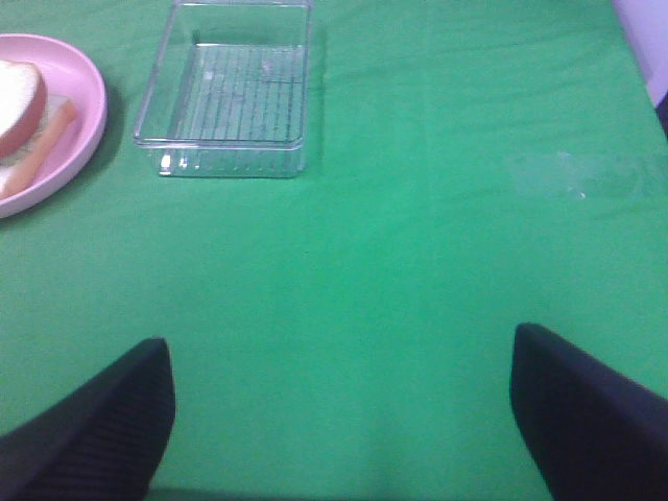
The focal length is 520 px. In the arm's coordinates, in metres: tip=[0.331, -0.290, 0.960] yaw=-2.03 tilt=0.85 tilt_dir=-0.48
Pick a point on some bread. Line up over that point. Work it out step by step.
Bread: at (19, 166)
Where the gripper would land: (318, 457)
Offset right in the picture ≈ -0.237 m
Offset up in the picture ≈ 0.214 m
Picture right, in the arm's axes = (cos(yaw), sin(yaw)) = (cos(-2.03), sin(-2.03)) = (-0.443, -0.896)
Picture up, in the arm's axes = (-sin(yaw), cos(yaw)) = (0.896, -0.443)
Move = offset right * picture right + offset up * picture up = -0.237 * (-0.443, -0.896) + 0.214 * (0.896, -0.443) = (0.297, 0.118) m
New position = tip + move = (0.331, -0.290) + (0.297, 0.118) = (0.628, -0.172) m
Distance to move = sqrt(0.297^2 + 0.118^2) = 0.320 m
Lined up already (within 0.02 m)? 0.320 >= 0.02, so no
